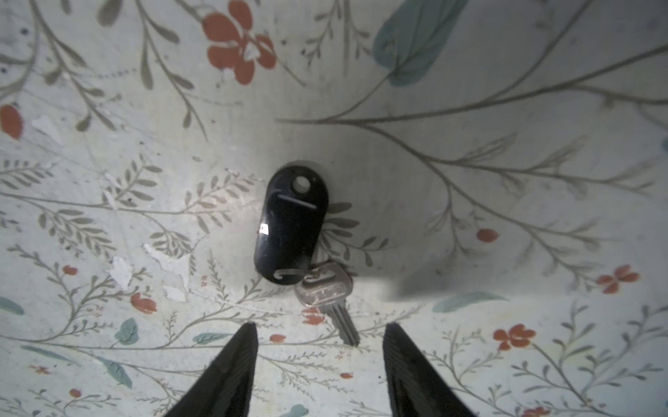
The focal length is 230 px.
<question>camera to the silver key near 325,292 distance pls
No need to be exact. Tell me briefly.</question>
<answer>100 mm or so.</answer>
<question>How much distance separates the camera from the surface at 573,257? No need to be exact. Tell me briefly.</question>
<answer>Depth: 92 mm.</answer>
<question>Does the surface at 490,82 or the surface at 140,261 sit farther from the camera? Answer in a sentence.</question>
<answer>It's the surface at 140,261.</answer>
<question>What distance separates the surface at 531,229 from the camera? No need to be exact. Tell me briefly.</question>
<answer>Roughly 87 mm from the viewpoint.</answer>
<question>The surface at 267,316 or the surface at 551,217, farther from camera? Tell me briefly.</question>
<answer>Looks like the surface at 267,316.</answer>
